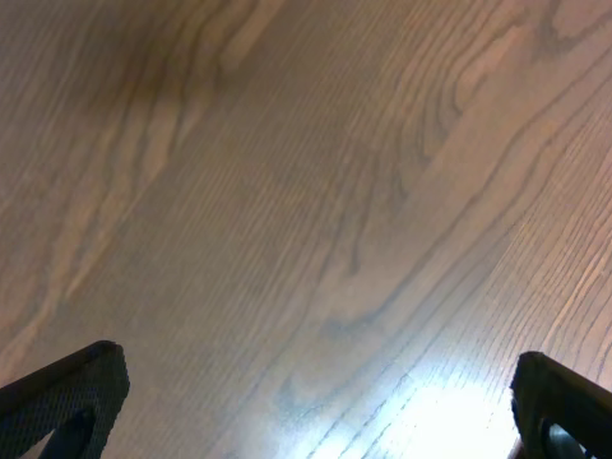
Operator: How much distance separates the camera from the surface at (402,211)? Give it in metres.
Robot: about 0.349m
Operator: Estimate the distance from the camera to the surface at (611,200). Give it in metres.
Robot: about 0.359m
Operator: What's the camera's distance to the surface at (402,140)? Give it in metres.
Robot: about 0.351m
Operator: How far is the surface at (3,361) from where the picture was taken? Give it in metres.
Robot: about 0.328m
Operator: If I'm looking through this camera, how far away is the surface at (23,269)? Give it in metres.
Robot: about 0.331m
